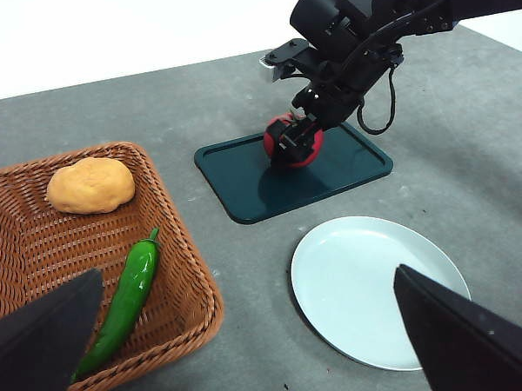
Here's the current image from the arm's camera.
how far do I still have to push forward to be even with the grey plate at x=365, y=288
25.8 cm.
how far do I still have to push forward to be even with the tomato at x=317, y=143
42.2 cm.
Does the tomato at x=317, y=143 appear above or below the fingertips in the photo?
Above.
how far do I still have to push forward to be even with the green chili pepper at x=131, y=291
20.8 cm.
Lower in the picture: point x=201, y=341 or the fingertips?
Point x=201, y=341.
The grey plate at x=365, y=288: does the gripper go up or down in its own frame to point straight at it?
Down.
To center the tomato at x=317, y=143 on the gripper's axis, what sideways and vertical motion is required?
Right: 9.1 cm, down: 6.8 cm.
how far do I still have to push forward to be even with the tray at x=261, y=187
39.9 cm.
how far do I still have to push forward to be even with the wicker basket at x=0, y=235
26.8 cm.
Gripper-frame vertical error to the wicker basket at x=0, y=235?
Down: 12.8 cm.
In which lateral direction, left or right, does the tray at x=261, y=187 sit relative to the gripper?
Right.
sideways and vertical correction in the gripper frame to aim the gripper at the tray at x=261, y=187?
Right: 1.4 cm, down: 12.3 cm.
